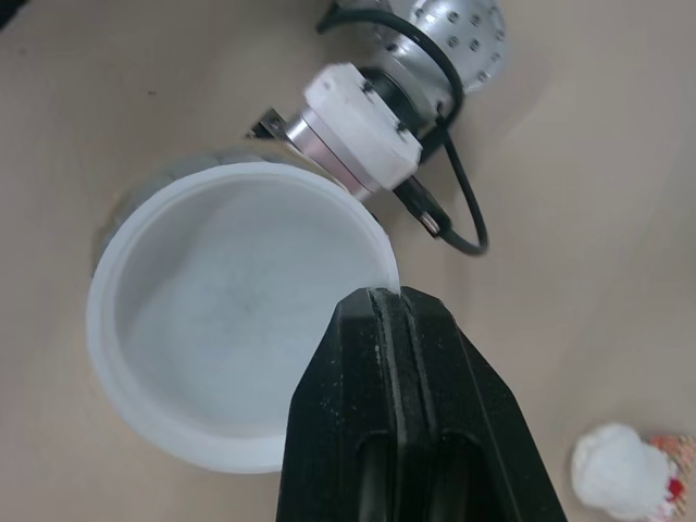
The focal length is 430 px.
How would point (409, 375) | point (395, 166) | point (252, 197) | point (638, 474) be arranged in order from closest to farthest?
1. point (409, 375)
2. point (252, 197)
3. point (395, 166)
4. point (638, 474)

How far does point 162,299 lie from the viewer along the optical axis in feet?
0.32

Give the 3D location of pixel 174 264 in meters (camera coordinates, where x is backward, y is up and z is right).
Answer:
(-0.097, 0.000, -0.040)

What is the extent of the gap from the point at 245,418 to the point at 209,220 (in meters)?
0.05

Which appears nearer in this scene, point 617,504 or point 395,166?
point 395,166

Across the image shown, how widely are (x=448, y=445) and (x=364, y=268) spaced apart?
51 millimetres

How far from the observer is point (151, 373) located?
0.09 metres

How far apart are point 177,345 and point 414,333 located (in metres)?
0.06

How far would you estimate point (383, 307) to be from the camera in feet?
0.25

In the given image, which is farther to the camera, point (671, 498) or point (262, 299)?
point (671, 498)

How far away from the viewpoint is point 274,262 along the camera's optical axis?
105mm

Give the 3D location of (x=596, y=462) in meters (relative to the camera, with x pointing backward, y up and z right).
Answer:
(-0.324, -0.154, 0.190)

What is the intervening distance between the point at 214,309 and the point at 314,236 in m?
0.03

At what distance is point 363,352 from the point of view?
6.6 cm

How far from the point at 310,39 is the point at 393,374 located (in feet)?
0.76

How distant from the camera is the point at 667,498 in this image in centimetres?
32.5

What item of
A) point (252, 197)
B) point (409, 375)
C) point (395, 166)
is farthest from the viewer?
point (395, 166)

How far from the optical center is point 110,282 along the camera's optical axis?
83 millimetres

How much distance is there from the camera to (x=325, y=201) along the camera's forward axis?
95 millimetres

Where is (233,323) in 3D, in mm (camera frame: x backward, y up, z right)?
(-106, -15, -29)

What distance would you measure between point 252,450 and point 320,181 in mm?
64

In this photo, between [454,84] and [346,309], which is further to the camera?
[454,84]

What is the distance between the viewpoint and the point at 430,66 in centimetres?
21.5
